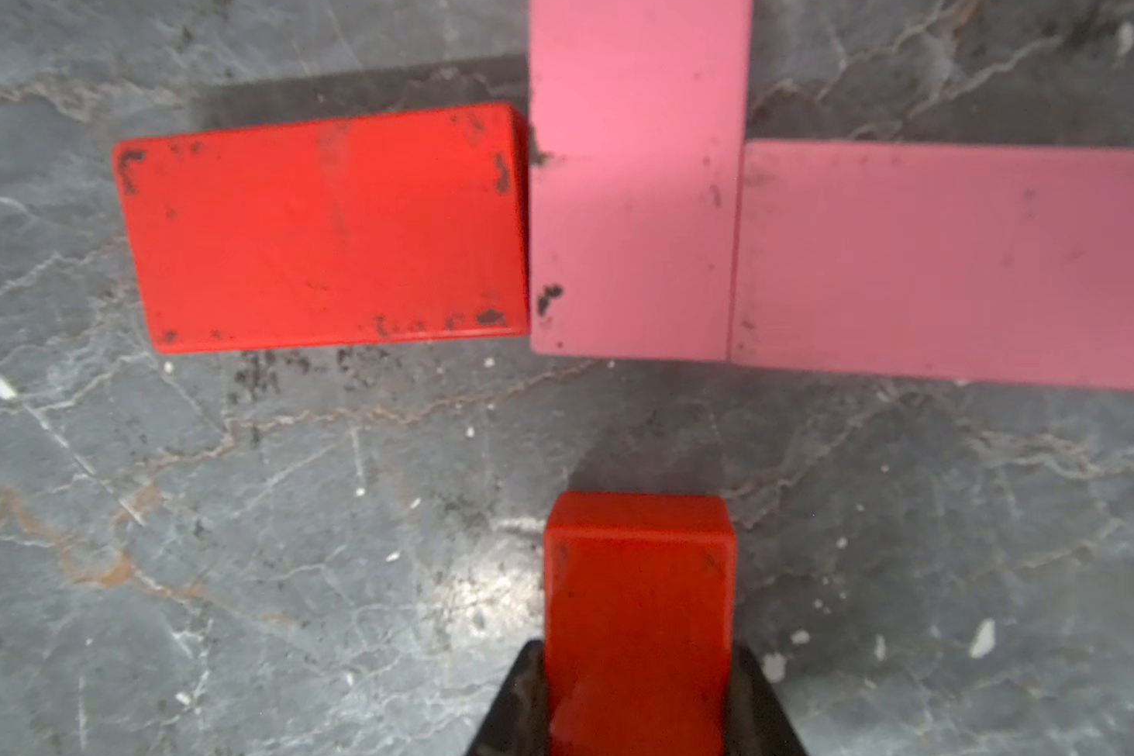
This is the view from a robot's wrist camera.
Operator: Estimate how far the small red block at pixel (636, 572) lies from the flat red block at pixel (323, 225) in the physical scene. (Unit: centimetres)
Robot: Around 6.7 cm, point to point.
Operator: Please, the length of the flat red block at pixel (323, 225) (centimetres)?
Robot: I'd say 6.2 cm.
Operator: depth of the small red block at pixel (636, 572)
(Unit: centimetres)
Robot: Around 8.1 cm.
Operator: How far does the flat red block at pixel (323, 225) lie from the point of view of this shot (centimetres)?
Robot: The camera is 7.6 cm from the flat red block at pixel (323, 225).
